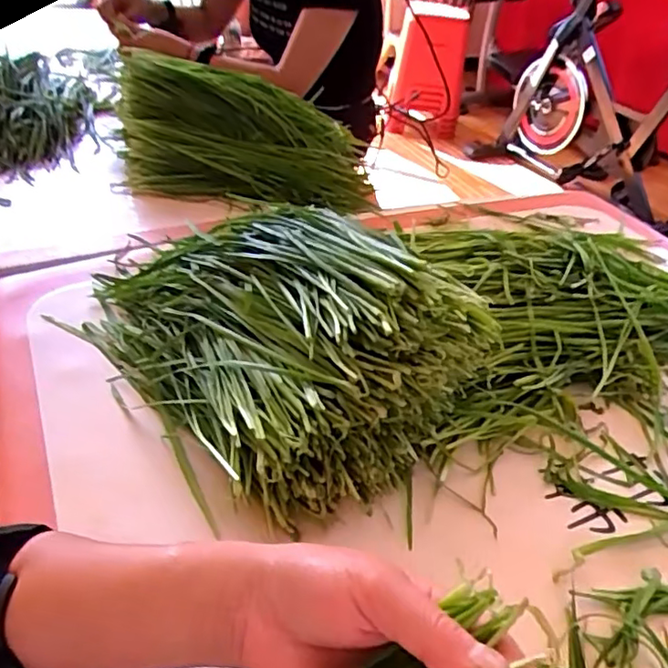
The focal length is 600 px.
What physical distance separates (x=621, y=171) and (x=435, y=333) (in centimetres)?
243.8

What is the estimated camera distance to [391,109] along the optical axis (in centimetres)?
133.2

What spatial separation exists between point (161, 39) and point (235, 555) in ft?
3.271

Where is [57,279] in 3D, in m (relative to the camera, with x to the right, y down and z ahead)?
(-0.267, -0.053, 0.582)

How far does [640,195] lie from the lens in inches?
101.36

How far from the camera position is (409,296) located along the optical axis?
388mm

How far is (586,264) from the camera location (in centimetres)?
57.7

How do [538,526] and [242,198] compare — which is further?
[242,198]

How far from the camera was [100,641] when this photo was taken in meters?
0.278

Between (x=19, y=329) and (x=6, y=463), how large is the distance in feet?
0.477

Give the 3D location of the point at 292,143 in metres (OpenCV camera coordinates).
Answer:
(-0.054, -0.245, 0.775)

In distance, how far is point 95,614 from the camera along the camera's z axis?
28.0cm

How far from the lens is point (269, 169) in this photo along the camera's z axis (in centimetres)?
74.6

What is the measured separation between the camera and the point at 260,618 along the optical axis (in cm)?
25.7

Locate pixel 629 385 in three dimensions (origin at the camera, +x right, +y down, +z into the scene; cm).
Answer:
(25.7, 4.5, 52.4)

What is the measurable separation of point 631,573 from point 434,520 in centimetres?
12.6

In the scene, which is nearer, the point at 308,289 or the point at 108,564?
the point at 108,564

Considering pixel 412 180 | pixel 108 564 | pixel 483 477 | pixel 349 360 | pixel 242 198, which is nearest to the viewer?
pixel 108 564

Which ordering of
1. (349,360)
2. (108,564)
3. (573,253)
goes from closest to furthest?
(108,564) → (349,360) → (573,253)

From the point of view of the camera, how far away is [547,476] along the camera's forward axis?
44.7 centimetres

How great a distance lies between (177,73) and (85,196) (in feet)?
0.641

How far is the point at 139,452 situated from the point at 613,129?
2.585 meters

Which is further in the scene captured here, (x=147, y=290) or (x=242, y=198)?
(x=242, y=198)
